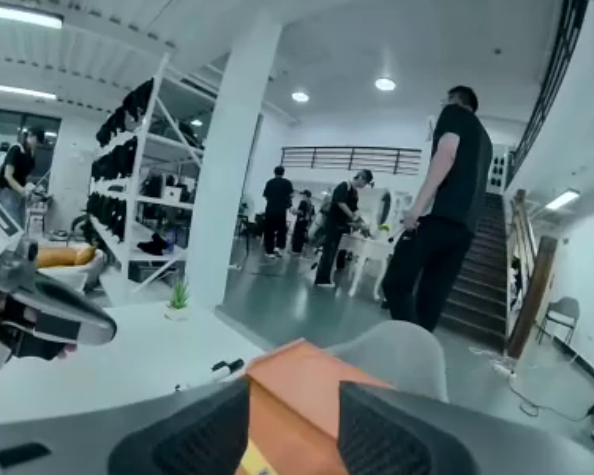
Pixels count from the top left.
Query: Between the spot at column 458, row 231 and the box at column 302, row 407, how far is it? (Unit: m) Round it. Tell me briefly.
Result: Roughly 1.1 meters in a straight line.
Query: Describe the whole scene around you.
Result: Your gripper's two dark jaws are at the bottom of the view, with an orange object between them and a white table holding a small green plant to the left. Beyond a white pillar and shelves stacked with dark items, several people in dark clothes stand on a greenish floor, some of them near an ornate white table. A staircase rises on the right, and a railing runs along the upper level at the back.
Query: For the log: distance between the spot at column 323, row 275 and the spot at column 86, row 373? (Unit: m) Round it. Tell me briefly.
Result: Straight line: 3.0 meters.
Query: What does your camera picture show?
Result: It shows a bright, high-ceilinged room where several people in dark clothes are standing around, seen over a white table with your dark gripper jaws at the bottom edge.
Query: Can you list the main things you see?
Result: People, shelving, white tables, chairs, stairs, potted plant, pillar
